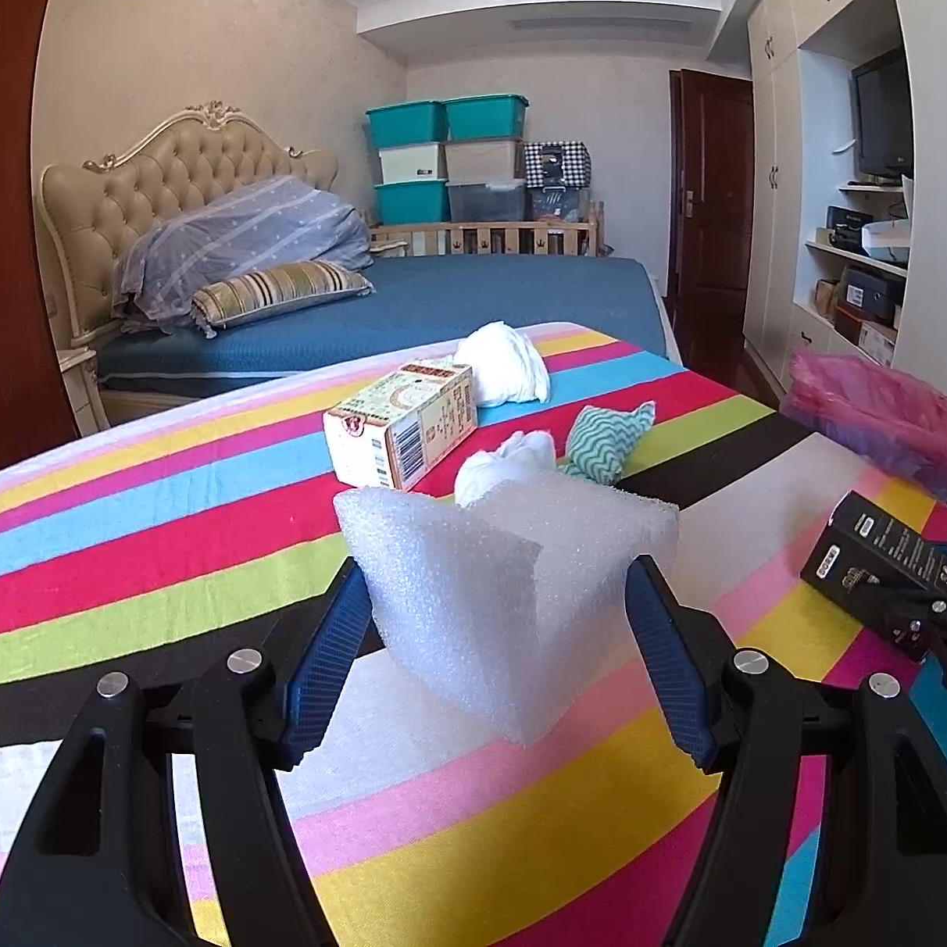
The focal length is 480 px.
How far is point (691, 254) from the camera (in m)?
3.481
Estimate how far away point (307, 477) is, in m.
0.311
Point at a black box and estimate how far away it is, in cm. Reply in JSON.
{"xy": [863, 546], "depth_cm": 16.6}
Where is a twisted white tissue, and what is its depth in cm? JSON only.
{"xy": [506, 366], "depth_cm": 37.0}
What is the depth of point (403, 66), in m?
3.331
